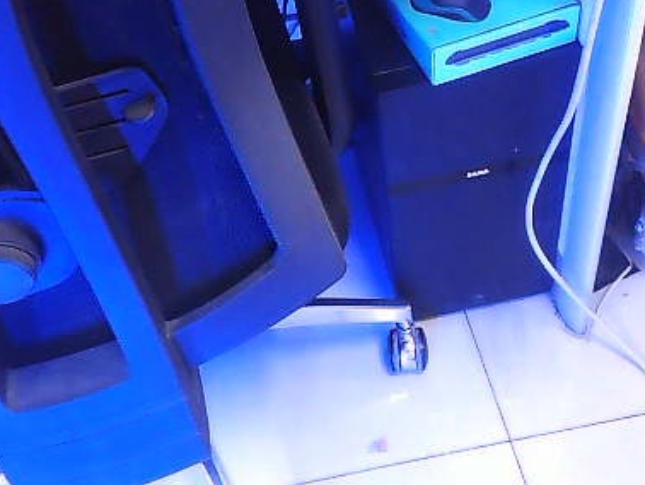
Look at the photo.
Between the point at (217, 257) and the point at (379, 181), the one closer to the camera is the point at (217, 257).
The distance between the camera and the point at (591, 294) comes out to 99.5 centimetres.
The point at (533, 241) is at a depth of 95.4 centimetres.
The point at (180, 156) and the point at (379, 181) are 39.9 centimetres apart.
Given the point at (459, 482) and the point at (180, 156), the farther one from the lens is the point at (459, 482).
